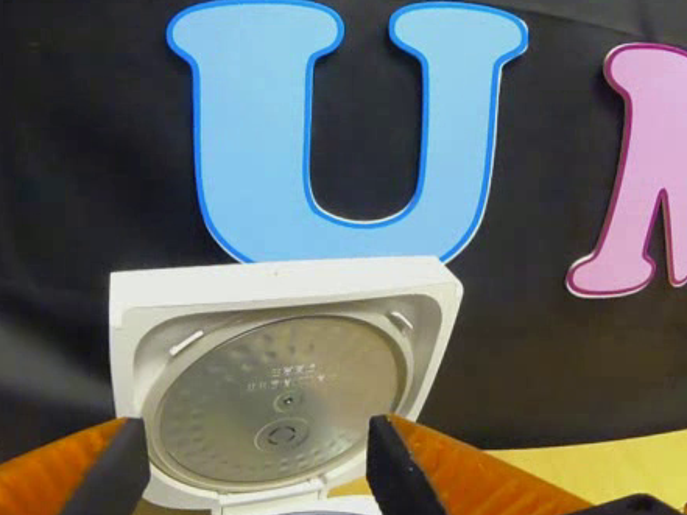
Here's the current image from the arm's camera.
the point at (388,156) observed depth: 0.46 meters
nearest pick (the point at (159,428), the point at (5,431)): The point at (159,428)
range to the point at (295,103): 0.44 meters
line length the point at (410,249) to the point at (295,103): 0.20 meters
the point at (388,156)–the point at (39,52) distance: 0.40 meters
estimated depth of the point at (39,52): 0.42 meters
